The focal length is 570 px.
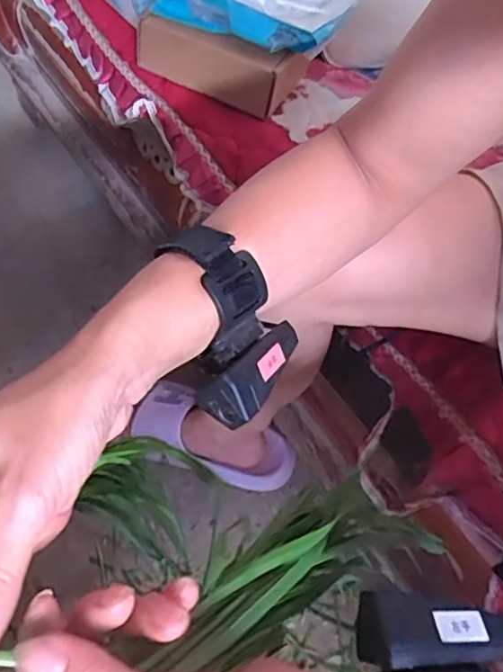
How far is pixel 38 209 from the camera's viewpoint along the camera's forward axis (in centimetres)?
108.5

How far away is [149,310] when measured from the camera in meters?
0.271

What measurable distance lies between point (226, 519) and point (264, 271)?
57.2 centimetres

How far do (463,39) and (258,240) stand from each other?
5.61 inches

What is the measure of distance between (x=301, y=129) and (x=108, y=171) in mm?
361

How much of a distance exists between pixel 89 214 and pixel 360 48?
22.36 inches

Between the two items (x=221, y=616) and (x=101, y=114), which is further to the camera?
(x=101, y=114)

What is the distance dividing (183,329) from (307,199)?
0.112 m

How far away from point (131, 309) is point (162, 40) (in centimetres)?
47.0

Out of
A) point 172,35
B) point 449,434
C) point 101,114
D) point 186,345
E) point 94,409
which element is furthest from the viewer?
point 101,114

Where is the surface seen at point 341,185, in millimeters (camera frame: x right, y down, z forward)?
(55, -94, 342)

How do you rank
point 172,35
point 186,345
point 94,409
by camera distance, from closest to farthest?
1. point 94,409
2. point 186,345
3. point 172,35

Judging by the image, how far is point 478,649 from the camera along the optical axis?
0.278 m

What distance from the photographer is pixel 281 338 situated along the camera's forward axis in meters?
0.345

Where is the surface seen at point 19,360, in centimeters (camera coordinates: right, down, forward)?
(-37.7, 3.2, 94.0)

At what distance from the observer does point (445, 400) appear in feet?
1.841

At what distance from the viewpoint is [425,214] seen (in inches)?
15.95

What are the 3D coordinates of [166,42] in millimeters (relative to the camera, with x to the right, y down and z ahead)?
(-95, -330, 606)

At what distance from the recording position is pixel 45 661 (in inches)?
8.82

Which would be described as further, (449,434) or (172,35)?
(172,35)

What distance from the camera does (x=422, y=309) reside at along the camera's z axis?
0.474 m

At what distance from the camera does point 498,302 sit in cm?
46.3

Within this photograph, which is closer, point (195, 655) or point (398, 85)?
point (195, 655)
